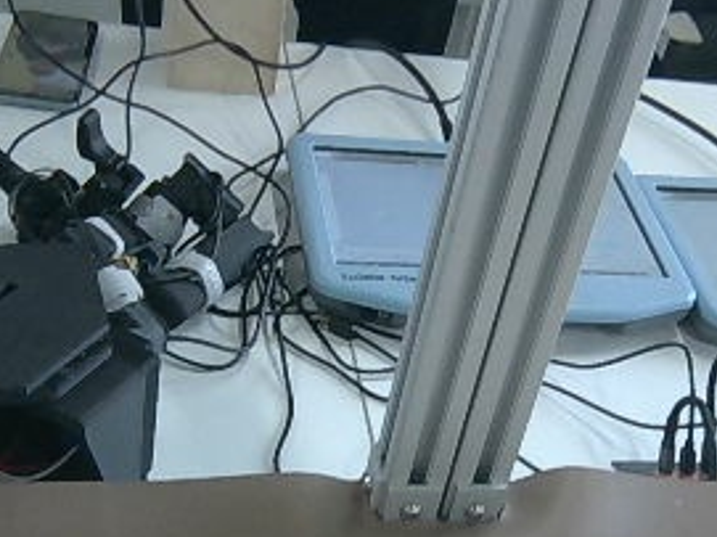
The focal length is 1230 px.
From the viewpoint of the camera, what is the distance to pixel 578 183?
52.0 cm

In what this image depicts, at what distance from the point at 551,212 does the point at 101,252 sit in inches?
12.67

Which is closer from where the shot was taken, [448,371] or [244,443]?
[448,371]

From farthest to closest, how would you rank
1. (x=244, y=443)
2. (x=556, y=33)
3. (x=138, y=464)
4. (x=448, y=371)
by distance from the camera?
(x=244, y=443) > (x=138, y=464) > (x=448, y=371) > (x=556, y=33)

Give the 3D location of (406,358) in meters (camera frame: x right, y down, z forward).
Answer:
(0.022, 0.041, 0.561)

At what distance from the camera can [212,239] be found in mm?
839

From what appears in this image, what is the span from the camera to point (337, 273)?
0.867 meters

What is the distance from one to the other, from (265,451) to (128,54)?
0.480 m

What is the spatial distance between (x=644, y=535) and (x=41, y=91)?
0.622 m

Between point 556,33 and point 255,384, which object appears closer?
point 556,33

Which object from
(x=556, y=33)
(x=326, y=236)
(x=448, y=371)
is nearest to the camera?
(x=556, y=33)

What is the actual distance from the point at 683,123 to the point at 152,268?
672mm

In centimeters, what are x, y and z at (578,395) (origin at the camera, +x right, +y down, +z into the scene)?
(15.7, 9.0, 86.9)

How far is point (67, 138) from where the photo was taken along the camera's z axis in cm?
99.6

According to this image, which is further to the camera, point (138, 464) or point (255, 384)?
point (255, 384)

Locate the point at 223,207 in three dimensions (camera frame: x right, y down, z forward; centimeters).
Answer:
(-9.1, -4.0, 85.7)

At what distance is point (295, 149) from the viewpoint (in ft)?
3.268

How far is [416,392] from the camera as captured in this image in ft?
1.849

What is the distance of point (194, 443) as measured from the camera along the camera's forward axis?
0.760 meters

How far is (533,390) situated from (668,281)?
0.406 m

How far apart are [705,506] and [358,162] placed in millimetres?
430

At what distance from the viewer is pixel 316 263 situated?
0.878 meters

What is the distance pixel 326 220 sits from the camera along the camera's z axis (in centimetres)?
91.9
